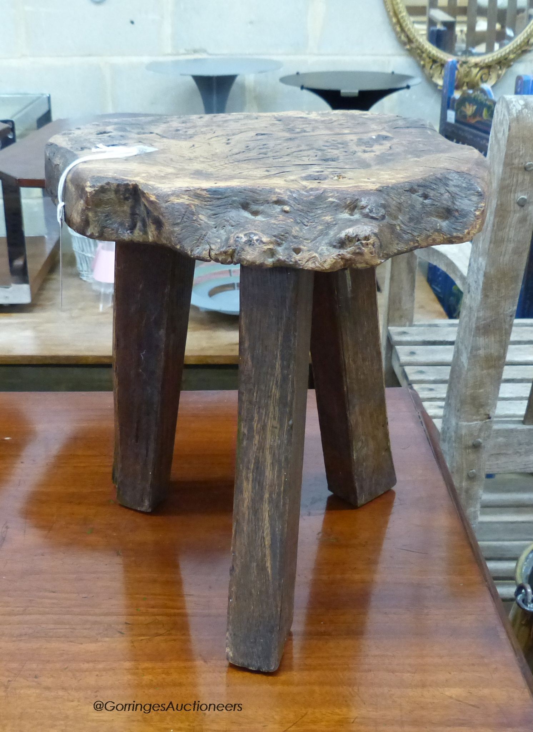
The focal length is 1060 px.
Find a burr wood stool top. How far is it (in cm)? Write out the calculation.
Position in the image: (276, 188)
Edge pixels: (50, 181), (484, 192)
Span in pixels = √((484 - 50)² + (192 - 181)²) = 434 px
Real span ≈ 32.2 cm
Distance = focal length × real span / span in pixels = 1060 × 32.2 / 434 = 78.6 cm
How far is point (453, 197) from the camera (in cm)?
78.1
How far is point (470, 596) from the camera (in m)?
0.94
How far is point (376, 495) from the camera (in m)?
1.08
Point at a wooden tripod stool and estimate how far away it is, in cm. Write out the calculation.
Position in the image: (284, 314)
Edge pixels: (244, 665), (275, 116)
Span in pixels = √((275 - 244)² + (665 - 116)²) = 550 px
Real span ≈ 44.0 cm
Distance = focal length × real span / span in pixels = 1060 × 44.0 / 550 = 84.8 cm
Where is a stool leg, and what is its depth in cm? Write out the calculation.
Position in the image: (268, 463)
Edge pixels: (256, 667), (279, 269)
Span in pixels = √((279 - 256)² + (667 - 269)²) = 399 px
Real span ≈ 31.6 cm
Distance = focal length × real span / span in pixels = 1060 × 31.6 / 399 = 83.9 cm
